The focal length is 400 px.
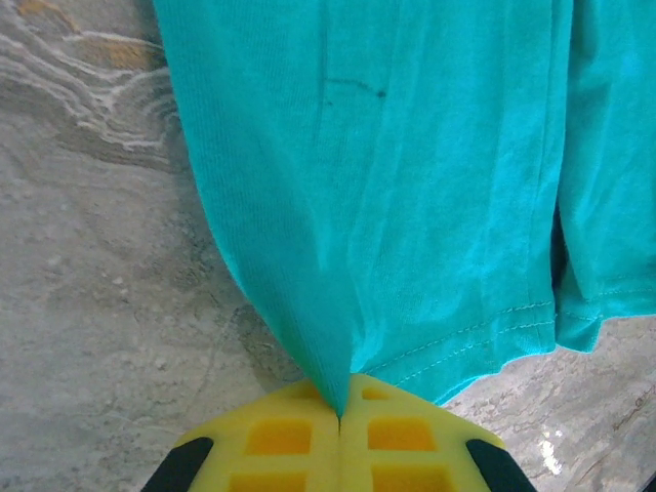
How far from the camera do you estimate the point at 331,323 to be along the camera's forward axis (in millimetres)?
90

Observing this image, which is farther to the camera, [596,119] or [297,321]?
[596,119]

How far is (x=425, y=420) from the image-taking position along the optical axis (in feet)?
0.228

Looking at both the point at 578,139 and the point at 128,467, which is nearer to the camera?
the point at 128,467

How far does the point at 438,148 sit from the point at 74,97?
0.080 metres

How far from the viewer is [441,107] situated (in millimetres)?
103

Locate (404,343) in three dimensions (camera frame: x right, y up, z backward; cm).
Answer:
(2.0, -2.7, -11.4)

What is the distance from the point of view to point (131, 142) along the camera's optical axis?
7.1cm

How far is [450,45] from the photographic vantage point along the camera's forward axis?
100 mm

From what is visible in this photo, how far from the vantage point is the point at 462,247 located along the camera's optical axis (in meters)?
0.116

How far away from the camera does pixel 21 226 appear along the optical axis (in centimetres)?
6.5

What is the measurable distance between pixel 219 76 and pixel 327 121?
0.026m

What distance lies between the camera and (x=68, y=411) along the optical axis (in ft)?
0.245

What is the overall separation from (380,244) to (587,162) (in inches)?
3.27

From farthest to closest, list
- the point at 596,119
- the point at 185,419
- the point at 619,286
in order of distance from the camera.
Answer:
the point at 619,286
the point at 596,119
the point at 185,419

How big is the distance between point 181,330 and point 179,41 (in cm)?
5.5

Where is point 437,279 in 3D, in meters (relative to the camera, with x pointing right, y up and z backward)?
(0.029, -0.009, -0.114)
